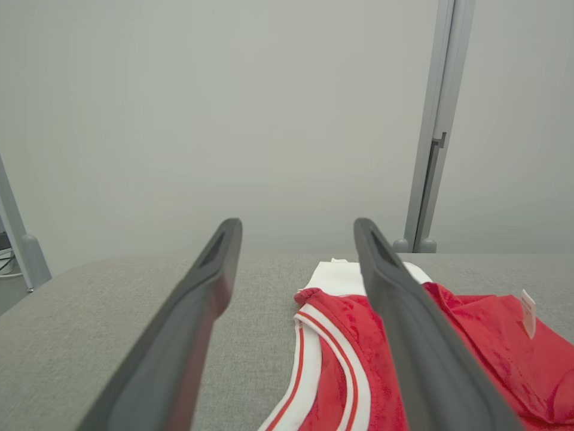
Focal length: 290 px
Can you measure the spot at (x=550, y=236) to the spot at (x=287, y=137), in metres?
0.696 metres
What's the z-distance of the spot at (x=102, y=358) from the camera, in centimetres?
27.2 centimetres
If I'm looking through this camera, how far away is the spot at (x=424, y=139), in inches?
24.1 inches
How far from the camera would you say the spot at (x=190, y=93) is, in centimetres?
60.8 centimetres
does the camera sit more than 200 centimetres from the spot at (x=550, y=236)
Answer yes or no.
No
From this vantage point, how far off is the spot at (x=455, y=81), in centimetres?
56.1 centimetres
